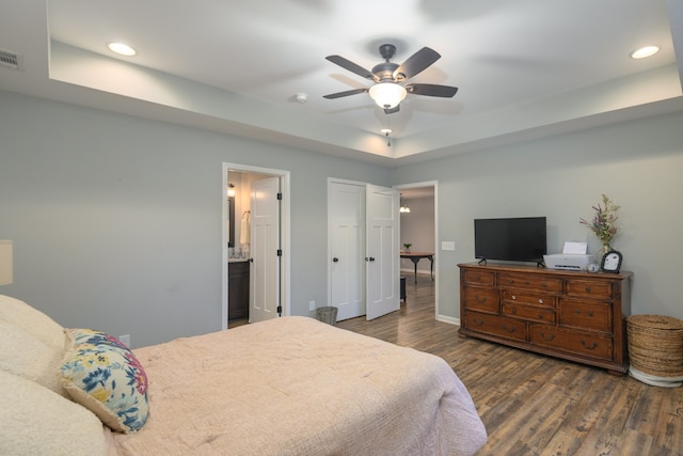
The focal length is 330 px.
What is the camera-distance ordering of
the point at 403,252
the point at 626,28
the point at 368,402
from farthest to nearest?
the point at 403,252, the point at 626,28, the point at 368,402

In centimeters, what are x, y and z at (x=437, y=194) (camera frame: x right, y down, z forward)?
(146, -51, 499)

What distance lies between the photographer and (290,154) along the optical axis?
431 cm

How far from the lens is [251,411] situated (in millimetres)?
1265

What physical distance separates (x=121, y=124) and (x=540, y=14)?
352 centimetres

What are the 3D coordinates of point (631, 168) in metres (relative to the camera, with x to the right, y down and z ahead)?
(2.99, -0.62, 3.37)

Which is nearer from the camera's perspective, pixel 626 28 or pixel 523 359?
pixel 626 28

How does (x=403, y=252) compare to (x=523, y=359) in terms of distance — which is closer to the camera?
(x=523, y=359)

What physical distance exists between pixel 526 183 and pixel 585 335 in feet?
6.09

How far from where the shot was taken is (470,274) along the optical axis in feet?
13.4

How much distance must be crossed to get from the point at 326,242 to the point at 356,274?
812 mm

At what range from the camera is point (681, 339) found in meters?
2.77

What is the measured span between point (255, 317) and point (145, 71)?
3.22m

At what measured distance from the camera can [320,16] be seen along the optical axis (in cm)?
215

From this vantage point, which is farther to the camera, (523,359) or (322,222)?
(322,222)

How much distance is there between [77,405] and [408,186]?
16.3 ft

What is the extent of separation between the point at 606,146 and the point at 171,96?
4.43 meters

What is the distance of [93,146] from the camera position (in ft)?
9.63

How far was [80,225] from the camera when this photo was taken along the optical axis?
2.88 metres

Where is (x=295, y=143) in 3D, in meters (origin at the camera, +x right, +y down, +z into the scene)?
(-0.59, -1.07, 4.13)

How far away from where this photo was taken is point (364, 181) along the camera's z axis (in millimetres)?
5195

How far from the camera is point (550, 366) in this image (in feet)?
10.6

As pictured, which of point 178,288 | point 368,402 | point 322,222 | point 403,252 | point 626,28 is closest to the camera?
point 368,402
